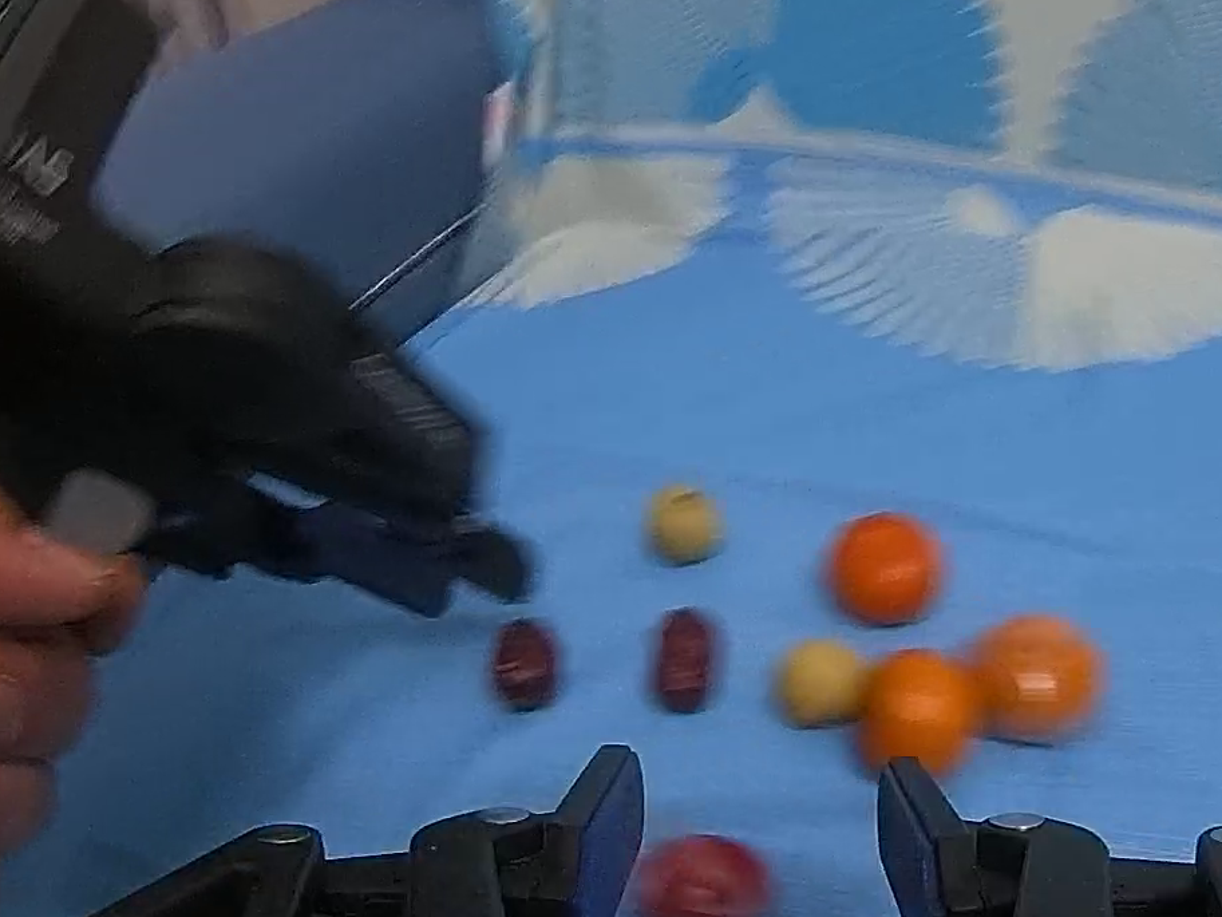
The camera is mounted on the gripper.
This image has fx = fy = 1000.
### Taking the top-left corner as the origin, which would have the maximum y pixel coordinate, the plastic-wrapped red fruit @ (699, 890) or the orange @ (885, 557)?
the plastic-wrapped red fruit

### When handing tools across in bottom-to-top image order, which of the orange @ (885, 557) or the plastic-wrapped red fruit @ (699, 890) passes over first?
the plastic-wrapped red fruit

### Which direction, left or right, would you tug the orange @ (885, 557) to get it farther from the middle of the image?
right

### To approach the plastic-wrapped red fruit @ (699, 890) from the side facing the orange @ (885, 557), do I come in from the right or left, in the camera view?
right

